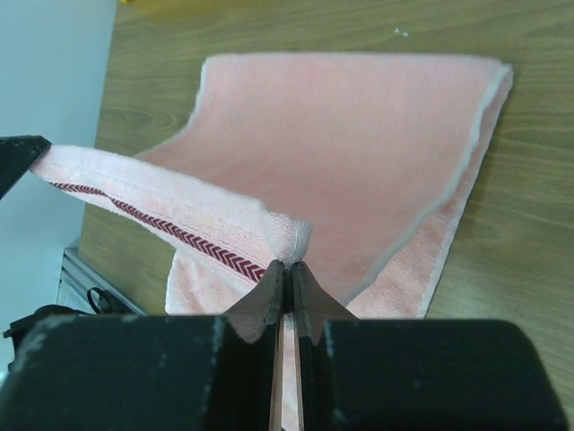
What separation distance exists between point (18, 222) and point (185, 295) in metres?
0.44

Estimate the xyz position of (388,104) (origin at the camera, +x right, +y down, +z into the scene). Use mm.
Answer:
(84, -97, 301)

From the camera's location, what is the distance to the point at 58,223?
729mm

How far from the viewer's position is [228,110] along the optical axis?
0.44 m

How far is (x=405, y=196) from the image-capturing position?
291 millimetres

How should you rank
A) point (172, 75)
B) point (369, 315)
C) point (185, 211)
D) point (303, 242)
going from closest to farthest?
point (303, 242), point (185, 211), point (369, 315), point (172, 75)

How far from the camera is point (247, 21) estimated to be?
419mm

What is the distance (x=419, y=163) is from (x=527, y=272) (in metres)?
0.11

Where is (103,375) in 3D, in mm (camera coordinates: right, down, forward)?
(-18, 15, 33)

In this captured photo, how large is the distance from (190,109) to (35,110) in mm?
365

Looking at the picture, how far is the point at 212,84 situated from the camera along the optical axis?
45.2 cm

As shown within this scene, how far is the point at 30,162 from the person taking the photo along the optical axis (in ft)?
1.00

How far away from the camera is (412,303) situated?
294 mm

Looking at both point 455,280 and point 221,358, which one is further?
point 455,280

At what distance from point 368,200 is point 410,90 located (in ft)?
0.32

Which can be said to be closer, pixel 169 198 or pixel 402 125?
pixel 169 198

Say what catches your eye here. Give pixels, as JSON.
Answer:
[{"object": "red stitched band", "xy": [179, 235]}]

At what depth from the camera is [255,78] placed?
404mm
